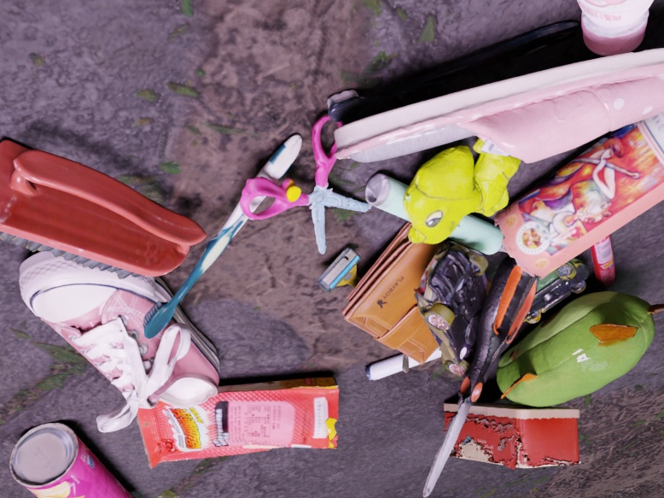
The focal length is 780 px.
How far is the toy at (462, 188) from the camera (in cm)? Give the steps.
Edge pixels: (407, 217), (520, 160)
Physical size parallel to the image plane: about 9.8 cm
Size in the image = sqrt((520 - 407)^2 + (217 - 160)^2) = 127 px
Distance from the camera = focal length * physical size / size in the image = 780 * 9.8 / 127 = 60.2 cm
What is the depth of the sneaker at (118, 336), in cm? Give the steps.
Edge pixels: (32, 254), (132, 422)
Physical size parallel to the image plane: about 16.3 cm
Size in the image = sqrt((132 - 32)^2 + (422 - 254)^2) = 196 px
Distance from the camera = focal length * physical size / size in the image = 780 * 16.3 / 196 = 64.9 cm
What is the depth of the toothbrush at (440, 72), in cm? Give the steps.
Edge pixels: (328, 114), (576, 33)
Physical size parallel to the image plane: about 17.8 cm
Size in the image = sqrt((576 - 328)^2 + (114 - 33)^2) = 261 px
Distance from the camera = focal length * physical size / size in the image = 780 * 17.8 / 261 = 53.2 cm
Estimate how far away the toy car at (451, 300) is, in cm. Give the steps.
Edge pixels: (475, 251), (446, 368)
Physical size parallel to the image plane: about 10.6 cm
Size in the image = sqrt((475 - 446)^2 + (368 - 251)^2) = 121 px
Distance from the camera = focal length * physical size / size in the image = 780 * 10.6 / 121 = 68.3 cm
